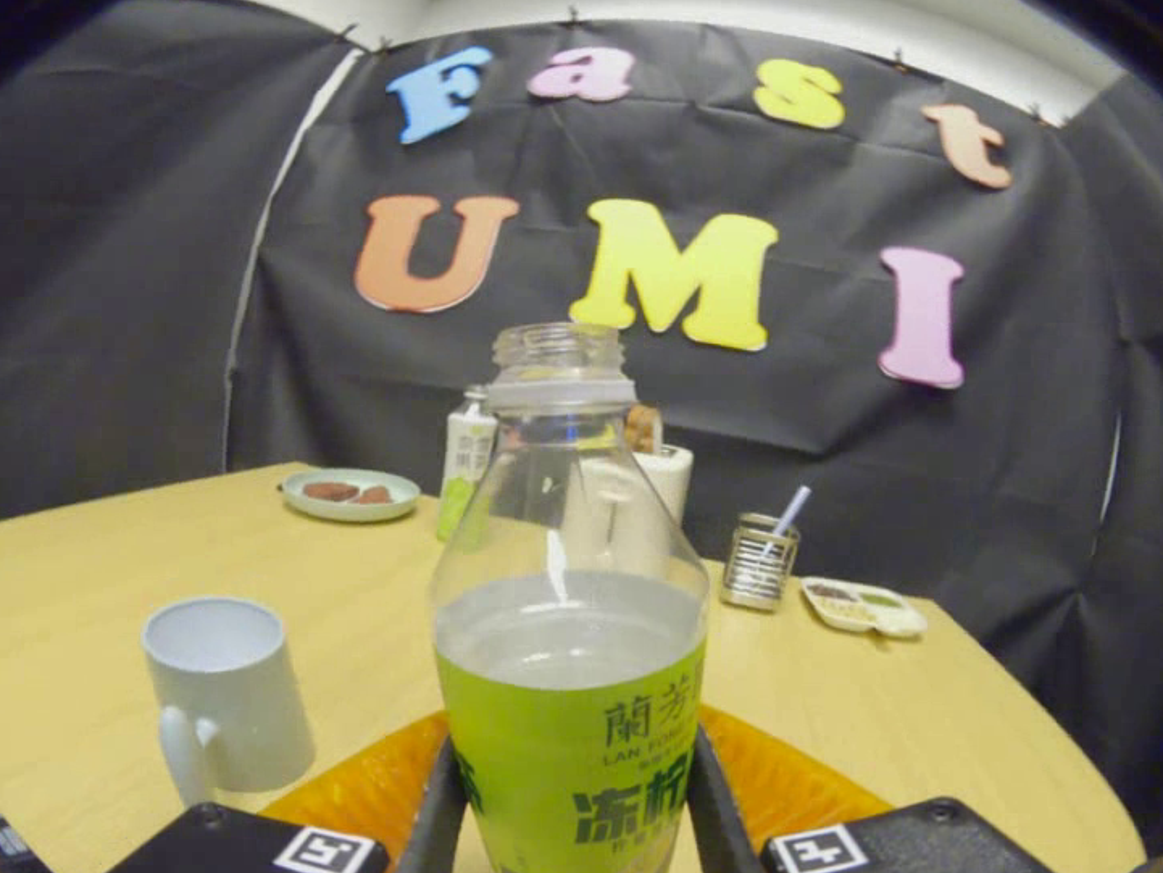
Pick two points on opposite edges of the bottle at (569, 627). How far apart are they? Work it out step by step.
Actual size ≈ 5.7 cm
Edges: (432, 616), (704, 638)
Apparent size = √((704 - 432)² + (638 - 616)²) = 273 px
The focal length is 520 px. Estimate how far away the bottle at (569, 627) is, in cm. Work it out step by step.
Distance = focal length · actual size / apparent size = 520 · 5.7 / 273 = 10.9 cm
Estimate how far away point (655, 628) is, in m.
0.099
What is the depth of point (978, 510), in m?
0.658
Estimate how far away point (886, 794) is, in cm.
24.1
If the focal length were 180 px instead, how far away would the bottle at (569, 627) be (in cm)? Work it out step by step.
Distance = focal length · actual size / apparent size = 180 · 5.7 / 273 = 3.8 cm
